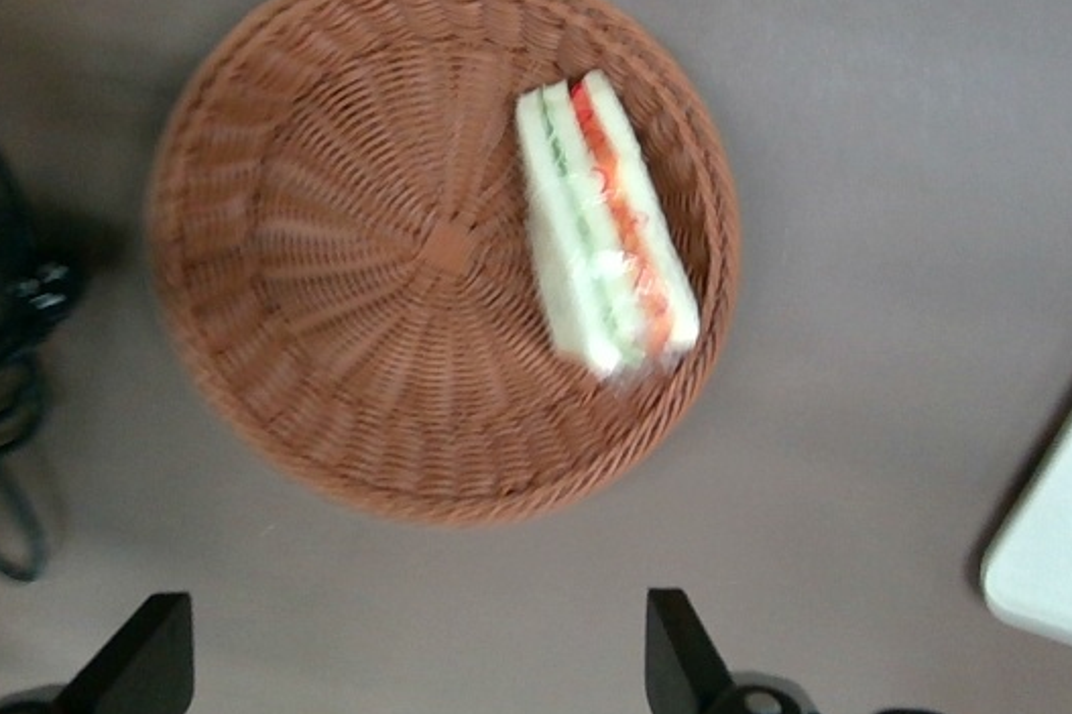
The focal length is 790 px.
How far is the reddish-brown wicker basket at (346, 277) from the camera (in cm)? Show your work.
Physical size ≈ 28.7 cm
Edge pixels: (151, 239), (739, 239)
Apparent size = 739 - 151 = 588 px
Depth = focal length · physical size / apparent size = 790 · 28.7 / 588 = 38.6 cm
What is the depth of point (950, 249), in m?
0.44
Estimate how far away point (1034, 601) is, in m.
0.50
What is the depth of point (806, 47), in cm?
40.6
